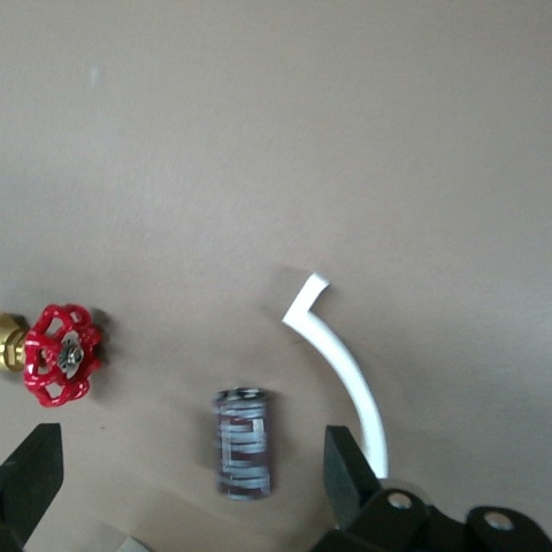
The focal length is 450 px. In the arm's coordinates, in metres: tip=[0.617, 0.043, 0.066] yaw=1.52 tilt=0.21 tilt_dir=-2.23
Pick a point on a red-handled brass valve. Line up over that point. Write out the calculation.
Red-handled brass valve: at (39, 355)
Going straight down, the gripper lands at: (218, 412)
Error right in the picture ~ -0.080 m
Error up in the picture ~ 0.030 m
Picture right, in the arm's axes = (cos(yaw), sin(yaw)) = (cos(1.52), sin(1.52)) = (0.051, 0.999)
Picture up, in the arm's axes = (-sin(yaw), cos(yaw)) = (-0.999, 0.051)
Move = error right * picture right + error up * picture up = -0.080 * (0.051, 0.999) + 0.030 * (-0.999, 0.051) = (-0.034, -0.078) m
Target = tip + move = (0.617, 0.043) + (-0.034, -0.078) = (0.583, -0.035) m
Distance to move = sqrt((-0.034)**2 + (-0.078)**2) = 0.085 m
Lined up to begin with (within 0.02 m)? 0.085 >= 0.02, so no
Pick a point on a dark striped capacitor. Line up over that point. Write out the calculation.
Dark striped capacitor: at (243, 442)
Going straight down, the gripper lands at: (218, 412)
Error right in the picture ~ 0.013 m
Error up in the picture ~ -0.012 m
Picture right, in the arm's axes = (cos(yaw), sin(yaw)) = (cos(1.52), sin(1.52)) = (0.051, 0.999)
Picture up, in the arm's axes = (-sin(yaw), cos(yaw)) = (-0.999, 0.051)
Move = error right * picture right + error up * picture up = 0.013 * (0.051, 0.999) + (-0.012) * (-0.999, 0.051) = (0.013, 0.012) m
Target = tip + move = (0.617, 0.043) + (0.013, 0.012) = (0.630, 0.055) m
Distance to move = sqrt(0.013**2 + 0.012**2) = 0.018 m
Lined up to begin with (within 0.02 m)? 0.018 < 0.02, so yes
